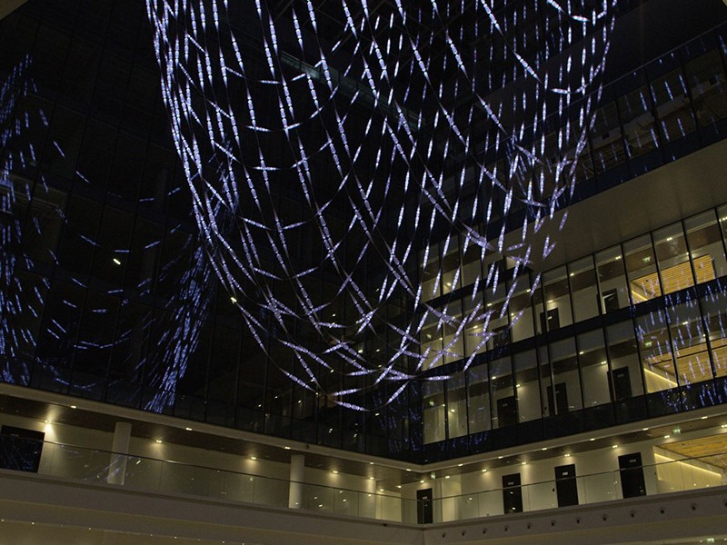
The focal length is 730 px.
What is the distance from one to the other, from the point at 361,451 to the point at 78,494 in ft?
44.0

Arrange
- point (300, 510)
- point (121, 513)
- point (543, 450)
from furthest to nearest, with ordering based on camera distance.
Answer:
point (543, 450), point (300, 510), point (121, 513)

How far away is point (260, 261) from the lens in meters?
30.8

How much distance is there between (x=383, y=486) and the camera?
3525 centimetres

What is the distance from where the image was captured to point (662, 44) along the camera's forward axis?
29281 millimetres

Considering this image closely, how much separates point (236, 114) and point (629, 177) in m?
16.6

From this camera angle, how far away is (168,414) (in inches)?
997

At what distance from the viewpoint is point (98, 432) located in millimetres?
26234

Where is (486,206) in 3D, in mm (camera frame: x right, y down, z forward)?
(5489, -2937, 32406)

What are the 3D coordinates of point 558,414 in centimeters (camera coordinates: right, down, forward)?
(775, 565, 2889)

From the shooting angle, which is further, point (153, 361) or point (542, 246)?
point (542, 246)

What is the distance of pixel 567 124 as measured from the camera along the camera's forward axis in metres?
29.1

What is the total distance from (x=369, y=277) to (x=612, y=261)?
439 inches

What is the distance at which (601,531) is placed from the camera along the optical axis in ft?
75.0

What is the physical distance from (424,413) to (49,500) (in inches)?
722

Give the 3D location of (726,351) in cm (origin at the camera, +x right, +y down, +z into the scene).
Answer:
(1225, 268, 2453)

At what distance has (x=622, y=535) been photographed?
880 inches

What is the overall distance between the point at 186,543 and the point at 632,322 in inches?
702

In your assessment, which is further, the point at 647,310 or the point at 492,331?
the point at 492,331

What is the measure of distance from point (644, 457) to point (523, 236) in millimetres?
9628

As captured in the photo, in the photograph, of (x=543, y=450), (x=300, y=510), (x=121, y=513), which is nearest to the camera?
(x=121, y=513)

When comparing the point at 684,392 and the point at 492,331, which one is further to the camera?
the point at 492,331

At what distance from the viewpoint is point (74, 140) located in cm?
2641
